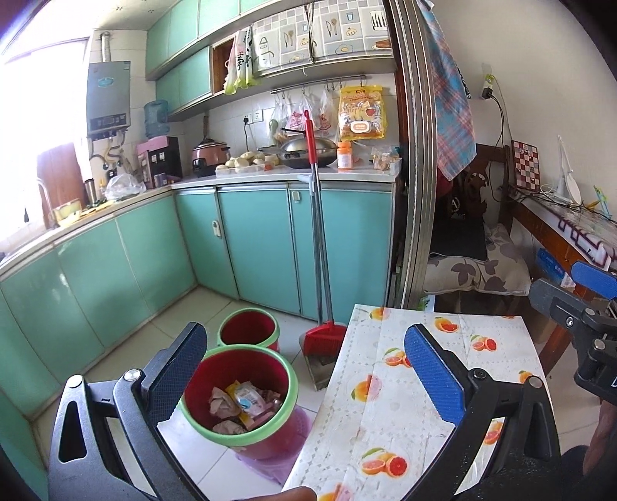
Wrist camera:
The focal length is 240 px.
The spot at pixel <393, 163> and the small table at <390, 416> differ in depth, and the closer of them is the small table at <390, 416>.
